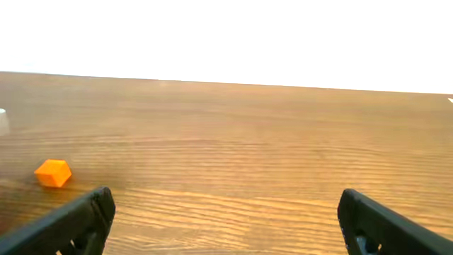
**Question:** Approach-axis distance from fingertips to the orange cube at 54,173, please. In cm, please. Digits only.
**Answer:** 16.9

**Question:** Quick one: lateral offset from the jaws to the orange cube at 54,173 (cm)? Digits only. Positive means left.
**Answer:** 23.6

